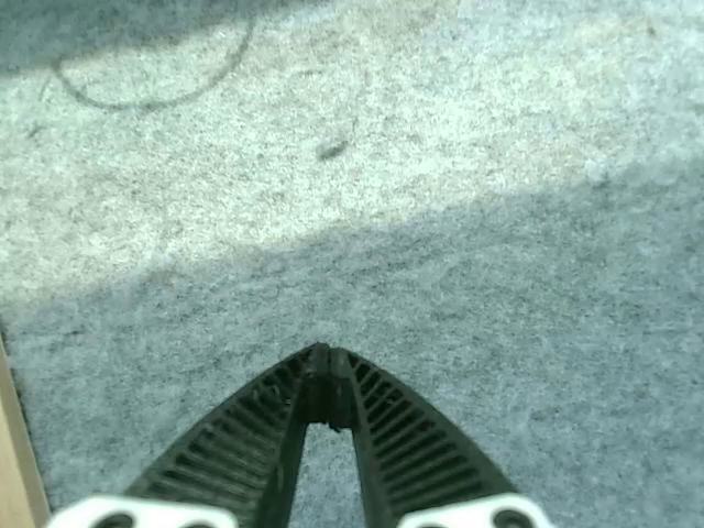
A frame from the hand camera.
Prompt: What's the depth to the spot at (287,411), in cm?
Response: about 10.0cm

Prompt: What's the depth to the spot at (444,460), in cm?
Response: about 8.8cm

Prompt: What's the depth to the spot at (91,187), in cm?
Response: about 19.5cm

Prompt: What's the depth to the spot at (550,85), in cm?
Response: about 20.0cm

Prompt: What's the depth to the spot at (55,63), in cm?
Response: about 21.3cm

